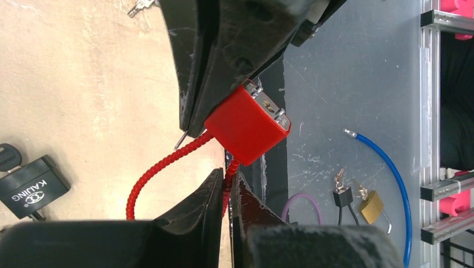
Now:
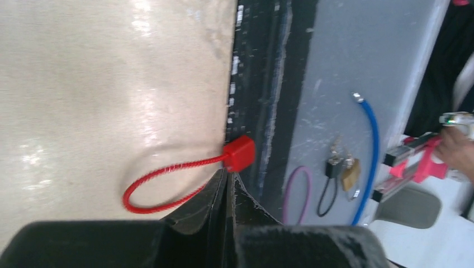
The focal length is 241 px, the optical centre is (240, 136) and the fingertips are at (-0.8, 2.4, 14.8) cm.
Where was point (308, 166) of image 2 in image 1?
[311, 194]
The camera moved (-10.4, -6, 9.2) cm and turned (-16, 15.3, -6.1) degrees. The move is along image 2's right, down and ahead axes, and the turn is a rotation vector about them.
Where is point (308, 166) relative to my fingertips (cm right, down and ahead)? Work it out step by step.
Match in image 1: (311, 194)
Lens distortion: small
Without the rotation = (311, 194) rotated by (16, -15.3, 6.1) degrees = (241, 128)
Disparity in x = 241 - 308 = -67 px
Pixels from centre = 241 - 240 = 1 px
Depth = (focal length × move right - pixels from centre × move ahead) / disparity = (241 × (-10.4) - 1 × 9.2) / (-67) = (-2506.4 - 9.2) / (-67) = -2515.6 / (-67) = 37.5 cm
Right of the camera = (x - centre x) × depth / focal length = (308 - 240) × 37.5 / 241 = 10.6 cm
Down from the camera = (y - centre y) × depth / focal length = (166 - 136) × 37.5 / 241 = 4.7 cm
Offset = (right, down, depth) - fingertips = (10.6, 4.7, 37.5) - (-0.8, 2.4, 14.8) = (11.4, 2.3, 22.7) cm
Between the fingers? no
